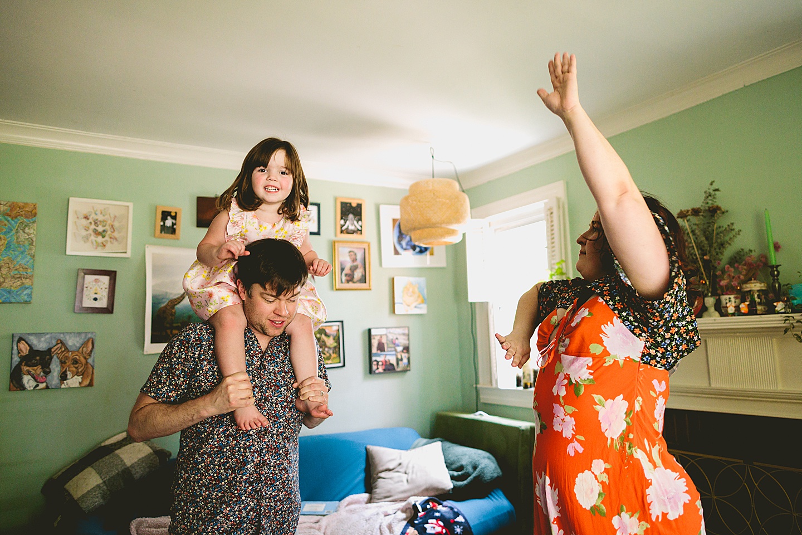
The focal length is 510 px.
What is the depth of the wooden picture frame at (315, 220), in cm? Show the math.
Edge pixels: (314, 202), (314, 235)
Physical size ~ 27.9 cm
Size in the image = 235 - 202 = 33 px
Depth = focal length * physical size / size in the image = 510 * 27.9 / 33 = 431.2 cm
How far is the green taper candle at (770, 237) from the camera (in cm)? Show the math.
Edge pixels: (767, 210), (773, 265)
Physical size ~ 28.9 cm
Size in the image = sqrt((773 - 767)**2 + (265 - 210)**2) = 55 px
Depth = focal length * physical size / size in the image = 510 * 28.9 / 55 = 268.0 cm
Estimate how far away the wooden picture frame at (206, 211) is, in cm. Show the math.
Edge pixels: (207, 196), (207, 227)
Physical size ~ 23.4 cm
Size in the image = 227 - 196 = 31 px
Depth = focal length * physical size / size in the image = 510 * 23.4 / 31 = 385.0 cm
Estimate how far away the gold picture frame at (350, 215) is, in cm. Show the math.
Edge pixels: (350, 198), (350, 238)
Physical size ~ 35.7 cm
Size in the image = 238 - 198 = 40 px
Depth = focal length * physical size / size in the image = 510 * 35.7 / 40 = 455.2 cm
